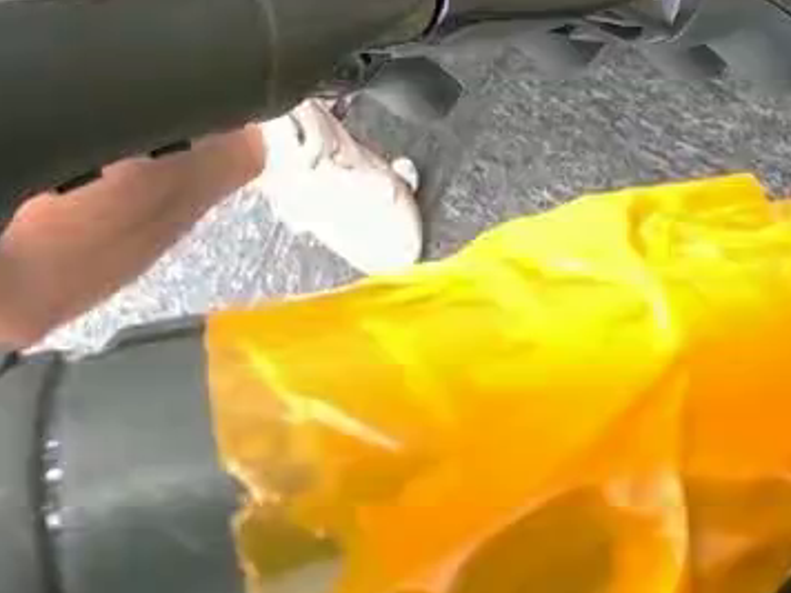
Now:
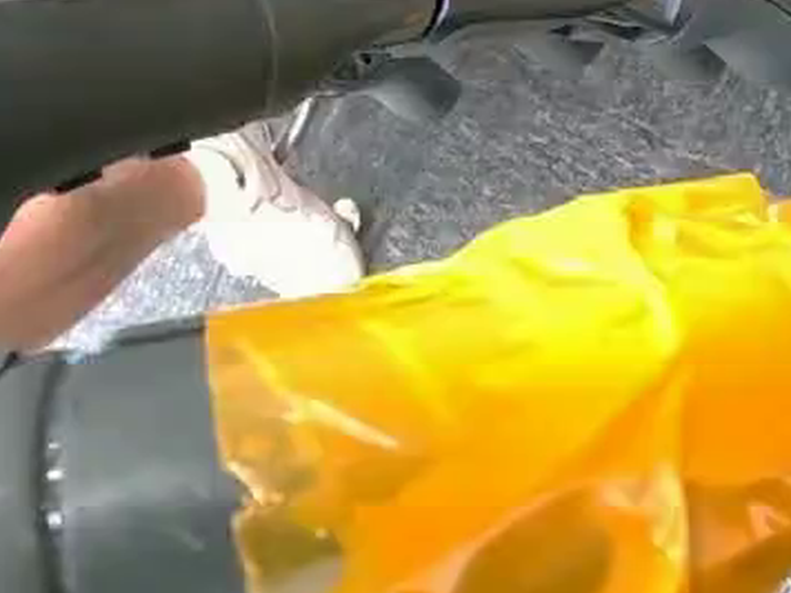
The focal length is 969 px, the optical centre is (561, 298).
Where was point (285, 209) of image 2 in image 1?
[344, 167]
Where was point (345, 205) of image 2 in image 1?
[403, 163]
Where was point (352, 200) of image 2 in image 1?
[410, 159]
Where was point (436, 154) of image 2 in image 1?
[494, 111]
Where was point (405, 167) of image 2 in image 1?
[463, 125]
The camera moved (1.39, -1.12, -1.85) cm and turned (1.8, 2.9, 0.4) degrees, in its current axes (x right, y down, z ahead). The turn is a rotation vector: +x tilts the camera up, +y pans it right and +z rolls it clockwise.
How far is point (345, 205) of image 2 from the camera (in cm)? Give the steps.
Same point in image 1: (403, 163)
Lens distortion: small
Without the rotation = (403, 163) rotated by (-1.8, -2.9, -0.4) degrees = (352, 194)
Parallax in y = 194 - 205 = -11 px
Pixels from centre = 194 - 298 = -104 px
Depth = (focal length * move down - pixels from centre * move ahead) / parallax = (969 * (-1.12) - (-104) * (-1.85)) / (-11) = (-1085.28 - 192.4) / (-11) = -1277.68 / (-11) = 116.2 cm
